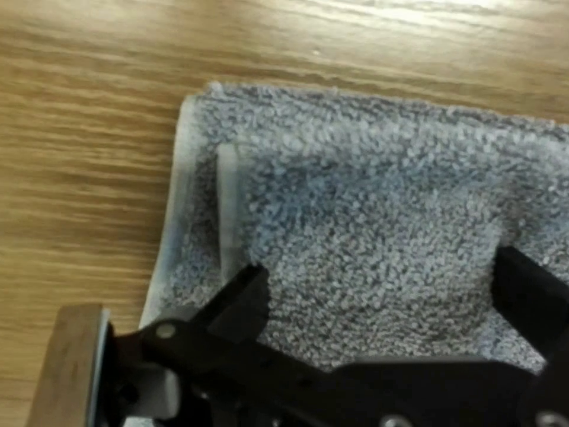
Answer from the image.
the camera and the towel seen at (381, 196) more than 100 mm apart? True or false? True
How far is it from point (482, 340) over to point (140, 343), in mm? 123 mm
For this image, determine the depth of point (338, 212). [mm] 140 mm
